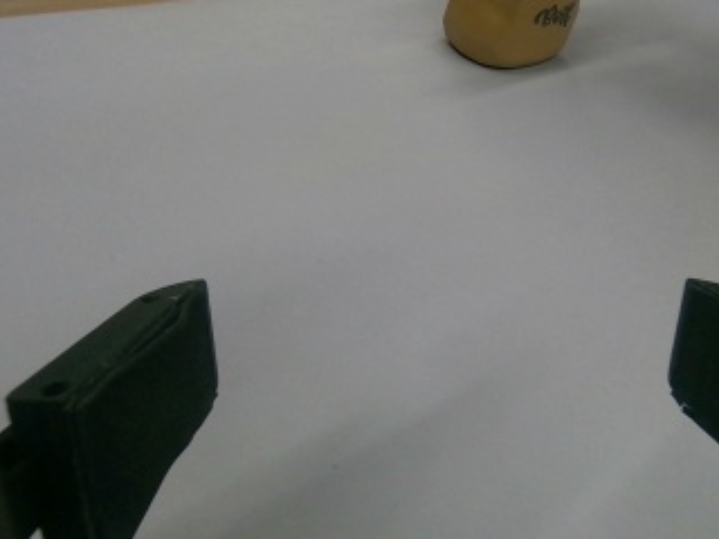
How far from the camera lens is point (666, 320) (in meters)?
0.169

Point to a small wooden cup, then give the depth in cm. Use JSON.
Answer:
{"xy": [511, 28], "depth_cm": 28.2}

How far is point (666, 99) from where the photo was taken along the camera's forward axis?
292mm

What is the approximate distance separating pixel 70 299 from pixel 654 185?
250mm

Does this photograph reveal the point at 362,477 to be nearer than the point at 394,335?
Yes

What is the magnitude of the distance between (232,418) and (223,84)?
7.74 inches

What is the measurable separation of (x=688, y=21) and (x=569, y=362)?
0.402 m

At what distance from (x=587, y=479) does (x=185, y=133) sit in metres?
0.215

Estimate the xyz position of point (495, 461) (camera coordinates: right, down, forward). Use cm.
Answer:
(3.7, 5.3, 13.1)

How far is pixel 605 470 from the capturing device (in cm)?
13.0

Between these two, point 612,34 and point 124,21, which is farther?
point 612,34

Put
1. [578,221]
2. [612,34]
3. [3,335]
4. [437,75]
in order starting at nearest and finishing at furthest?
[3,335], [578,221], [437,75], [612,34]

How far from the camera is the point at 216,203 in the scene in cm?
20.1

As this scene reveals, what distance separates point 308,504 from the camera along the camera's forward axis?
123 mm

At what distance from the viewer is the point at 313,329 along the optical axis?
160 mm

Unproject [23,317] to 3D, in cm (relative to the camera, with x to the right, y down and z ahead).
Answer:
(-10.4, 1.5, 15.8)

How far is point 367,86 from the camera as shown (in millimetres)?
277

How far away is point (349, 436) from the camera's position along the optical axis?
0.444 ft
